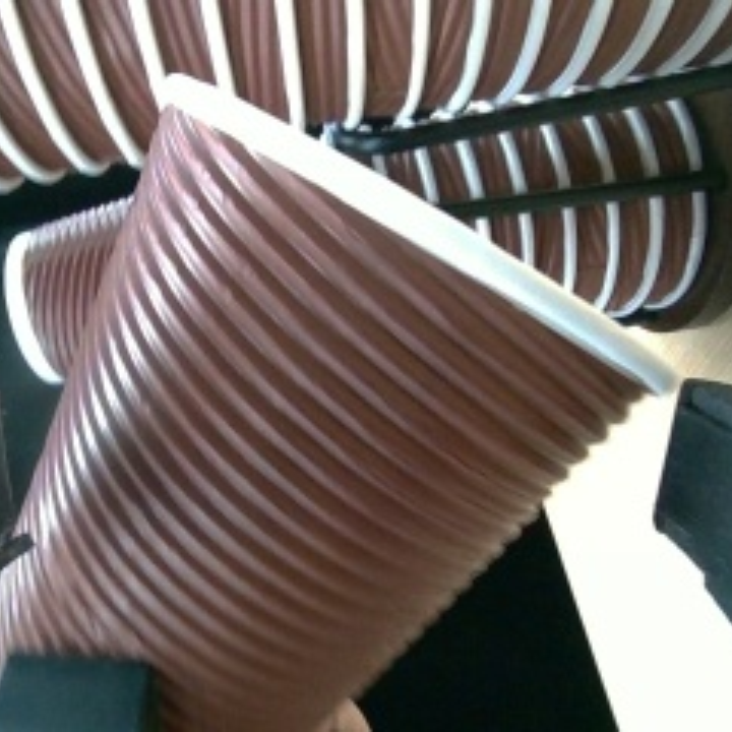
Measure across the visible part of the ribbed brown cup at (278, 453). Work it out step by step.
Actual size ≈ 7.1 cm
Endpoints: (72, 380), (512, 536)
Size in the image = √((512 − 72)² + (536 − 380)²) = 467 px
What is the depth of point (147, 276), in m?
0.091
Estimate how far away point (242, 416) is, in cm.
8.4
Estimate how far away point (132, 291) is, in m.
0.093
